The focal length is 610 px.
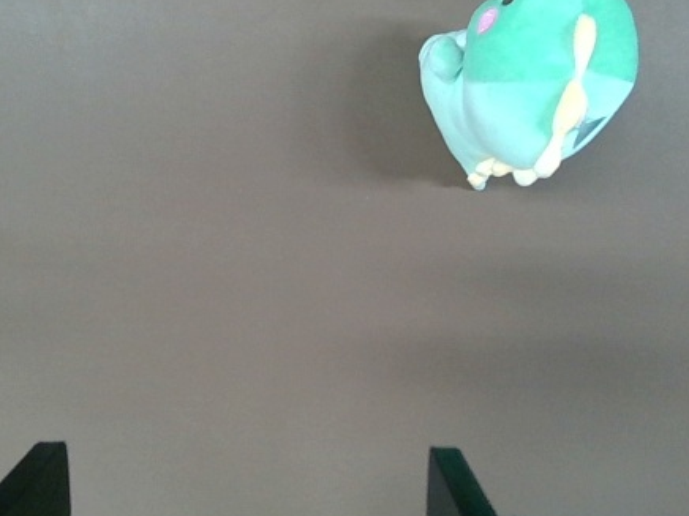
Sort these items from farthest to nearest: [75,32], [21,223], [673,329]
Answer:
[673,329], [21,223], [75,32]

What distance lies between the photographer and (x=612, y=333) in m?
0.602

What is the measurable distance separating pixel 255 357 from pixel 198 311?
0.071m

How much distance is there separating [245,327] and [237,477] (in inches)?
6.39

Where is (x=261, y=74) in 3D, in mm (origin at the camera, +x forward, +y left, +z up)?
(525, 73, 160)

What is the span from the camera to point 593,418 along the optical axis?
0.623 meters

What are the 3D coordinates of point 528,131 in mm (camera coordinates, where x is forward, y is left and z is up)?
(386, -113, 78)

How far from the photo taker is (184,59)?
1.699 feet

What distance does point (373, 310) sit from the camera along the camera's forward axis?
58.4 cm

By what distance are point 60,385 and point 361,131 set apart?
15.03 inches

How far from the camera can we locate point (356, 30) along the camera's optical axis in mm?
522

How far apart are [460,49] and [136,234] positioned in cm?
32.4

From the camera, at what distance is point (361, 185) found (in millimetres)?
554

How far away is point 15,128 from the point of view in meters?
0.523

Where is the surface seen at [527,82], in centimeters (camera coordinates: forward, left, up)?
(37.2, -10.9, 10.5)

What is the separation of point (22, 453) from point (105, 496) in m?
0.094

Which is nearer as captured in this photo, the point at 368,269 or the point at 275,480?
the point at 368,269

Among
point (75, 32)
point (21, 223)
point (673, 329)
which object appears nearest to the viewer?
point (75, 32)

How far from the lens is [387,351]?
0.595 metres

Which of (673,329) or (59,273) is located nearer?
(59,273)

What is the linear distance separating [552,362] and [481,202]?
17.3cm

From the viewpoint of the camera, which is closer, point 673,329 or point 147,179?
point 147,179

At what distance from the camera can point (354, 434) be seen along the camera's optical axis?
0.615m
